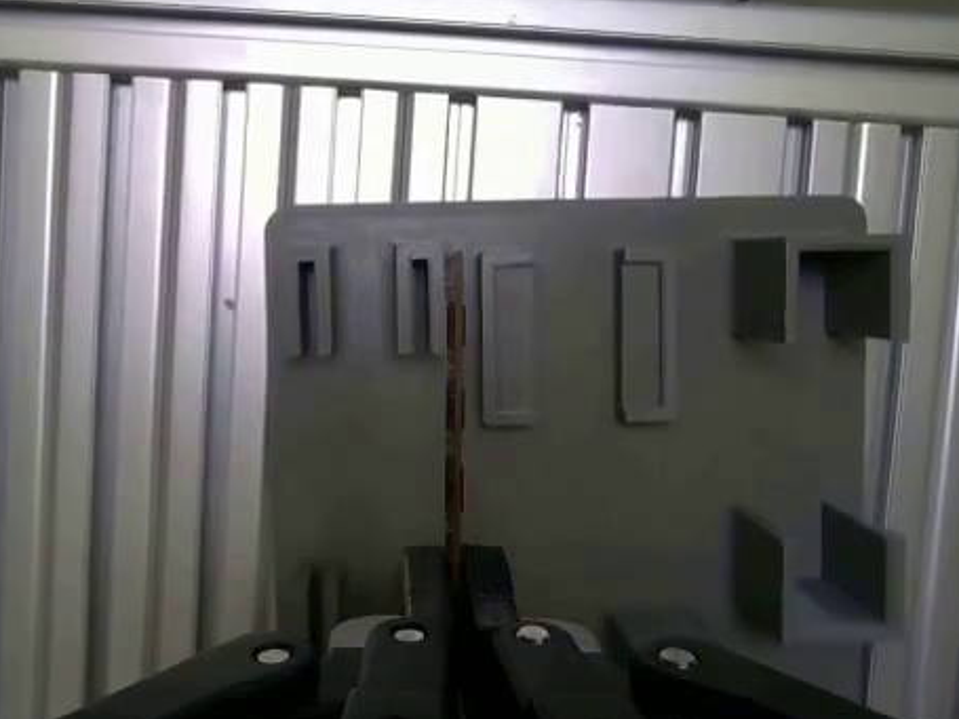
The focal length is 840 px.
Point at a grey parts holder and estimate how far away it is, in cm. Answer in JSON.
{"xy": [664, 351], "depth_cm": 27.8}
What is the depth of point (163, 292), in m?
0.29
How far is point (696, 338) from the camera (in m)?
0.28
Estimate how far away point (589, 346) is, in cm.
28.4
